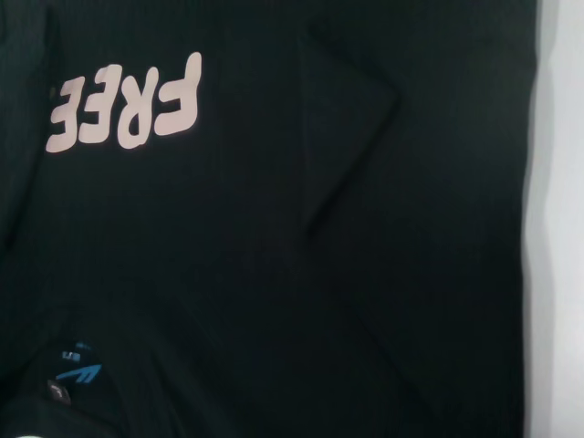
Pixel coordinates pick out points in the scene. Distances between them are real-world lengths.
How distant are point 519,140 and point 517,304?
0.059 metres

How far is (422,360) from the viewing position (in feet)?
0.684

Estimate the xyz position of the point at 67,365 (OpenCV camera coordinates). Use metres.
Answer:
(-0.139, 0.087, 0.337)

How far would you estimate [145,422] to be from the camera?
0.940 feet

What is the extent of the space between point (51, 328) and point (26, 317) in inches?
1.22

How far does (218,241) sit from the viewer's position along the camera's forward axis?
28.1 centimetres

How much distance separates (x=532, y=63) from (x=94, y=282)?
265 millimetres

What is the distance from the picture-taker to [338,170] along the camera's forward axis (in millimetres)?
245

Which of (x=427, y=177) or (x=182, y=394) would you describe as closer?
(x=427, y=177)

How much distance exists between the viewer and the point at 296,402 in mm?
237

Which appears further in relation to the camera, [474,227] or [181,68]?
[181,68]

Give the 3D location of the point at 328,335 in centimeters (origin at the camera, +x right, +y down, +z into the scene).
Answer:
(1.3, 4.8, 23.4)

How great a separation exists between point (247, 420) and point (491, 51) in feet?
0.609

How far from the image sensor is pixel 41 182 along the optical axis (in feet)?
1.292

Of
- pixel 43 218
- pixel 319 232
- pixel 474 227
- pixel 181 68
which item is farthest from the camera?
pixel 43 218

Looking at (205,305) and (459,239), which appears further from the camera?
(205,305)

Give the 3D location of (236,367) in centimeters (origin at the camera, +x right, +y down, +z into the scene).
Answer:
(-2.8, 6.9, 26.0)

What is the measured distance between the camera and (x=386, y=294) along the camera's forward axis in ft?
0.728

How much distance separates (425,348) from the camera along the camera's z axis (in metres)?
0.209

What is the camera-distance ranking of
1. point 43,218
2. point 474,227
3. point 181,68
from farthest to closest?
point 43,218 → point 181,68 → point 474,227

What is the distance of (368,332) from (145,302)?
0.456 ft

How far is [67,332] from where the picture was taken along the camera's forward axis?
343mm

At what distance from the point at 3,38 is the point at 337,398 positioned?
42.5cm
